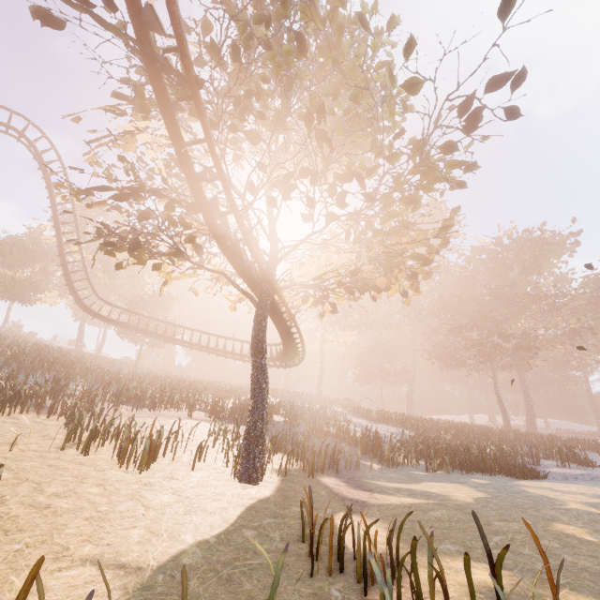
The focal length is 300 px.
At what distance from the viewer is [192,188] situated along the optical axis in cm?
900

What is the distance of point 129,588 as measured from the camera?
13.5 feet

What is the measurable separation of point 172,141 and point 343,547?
10127 millimetres

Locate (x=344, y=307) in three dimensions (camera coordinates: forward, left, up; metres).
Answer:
(41.03, -6.09, -1.09)

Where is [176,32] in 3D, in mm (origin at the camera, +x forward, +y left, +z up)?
(6594, 2710, 5883)

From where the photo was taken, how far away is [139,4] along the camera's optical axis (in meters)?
7.05

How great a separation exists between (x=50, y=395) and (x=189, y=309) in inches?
2006

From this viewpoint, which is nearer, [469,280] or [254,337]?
[254,337]

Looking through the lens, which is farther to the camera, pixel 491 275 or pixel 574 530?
pixel 491 275

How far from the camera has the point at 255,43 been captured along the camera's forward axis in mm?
11109

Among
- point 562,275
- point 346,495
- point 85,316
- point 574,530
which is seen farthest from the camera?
point 562,275

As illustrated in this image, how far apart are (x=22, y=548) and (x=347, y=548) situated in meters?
5.49

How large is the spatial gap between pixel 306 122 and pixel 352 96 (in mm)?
3465

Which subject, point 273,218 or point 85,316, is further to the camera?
point 85,316

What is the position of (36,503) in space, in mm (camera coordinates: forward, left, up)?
(6008, 5285, -4083)

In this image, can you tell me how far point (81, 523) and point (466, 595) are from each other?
6644 mm

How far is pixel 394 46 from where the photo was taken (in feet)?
35.8

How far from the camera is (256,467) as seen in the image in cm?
910

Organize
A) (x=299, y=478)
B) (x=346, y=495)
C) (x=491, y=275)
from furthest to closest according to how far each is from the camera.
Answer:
(x=491, y=275) → (x=299, y=478) → (x=346, y=495)

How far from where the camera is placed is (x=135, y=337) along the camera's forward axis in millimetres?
38969

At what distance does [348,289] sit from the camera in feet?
49.7

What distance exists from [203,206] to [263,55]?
5.45m

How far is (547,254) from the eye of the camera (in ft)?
162
